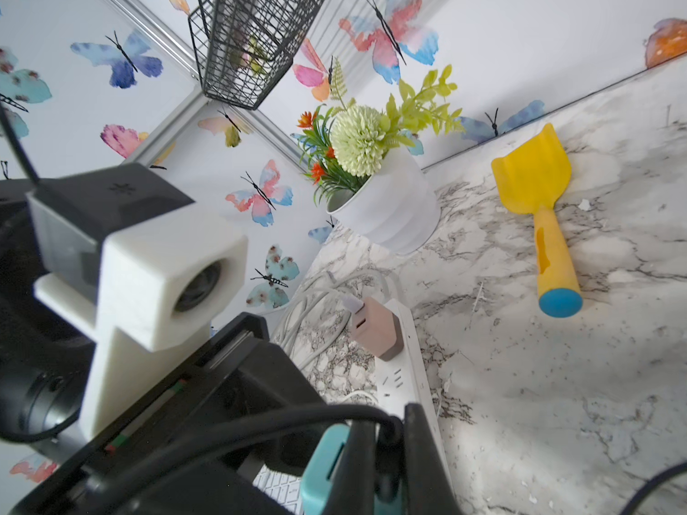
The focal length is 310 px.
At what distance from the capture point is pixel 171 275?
0.071 meters

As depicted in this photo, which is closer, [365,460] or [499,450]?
[365,460]

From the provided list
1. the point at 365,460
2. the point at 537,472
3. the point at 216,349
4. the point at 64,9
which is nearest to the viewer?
the point at 365,460

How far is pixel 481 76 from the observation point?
38.5cm

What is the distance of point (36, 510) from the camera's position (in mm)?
91

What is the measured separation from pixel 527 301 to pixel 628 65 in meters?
0.276

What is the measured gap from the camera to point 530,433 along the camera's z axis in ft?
0.590

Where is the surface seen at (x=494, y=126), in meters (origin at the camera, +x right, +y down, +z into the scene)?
(0.229, -0.184, 0.431)

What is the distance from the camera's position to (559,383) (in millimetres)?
181

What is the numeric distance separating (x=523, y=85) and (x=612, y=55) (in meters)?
0.094

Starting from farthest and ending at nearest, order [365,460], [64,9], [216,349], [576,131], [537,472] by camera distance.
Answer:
1. [64,9]
2. [576,131]
3. [537,472]
4. [216,349]
5. [365,460]

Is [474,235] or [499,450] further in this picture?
[474,235]

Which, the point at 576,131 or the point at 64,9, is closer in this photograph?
the point at 576,131

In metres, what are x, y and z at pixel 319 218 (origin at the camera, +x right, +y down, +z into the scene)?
(-0.057, -0.098, 0.835)

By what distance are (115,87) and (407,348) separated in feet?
2.470

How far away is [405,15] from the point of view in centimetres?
38.3

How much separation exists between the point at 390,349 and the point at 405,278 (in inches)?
5.12

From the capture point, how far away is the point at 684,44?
24.5cm

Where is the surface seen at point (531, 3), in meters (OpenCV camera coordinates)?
(0.201, -0.252, 0.296)

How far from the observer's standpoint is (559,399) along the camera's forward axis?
0.176 meters

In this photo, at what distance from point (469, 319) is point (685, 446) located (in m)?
0.153

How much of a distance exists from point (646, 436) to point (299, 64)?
2.072 feet

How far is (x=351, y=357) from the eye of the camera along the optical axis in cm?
39.0
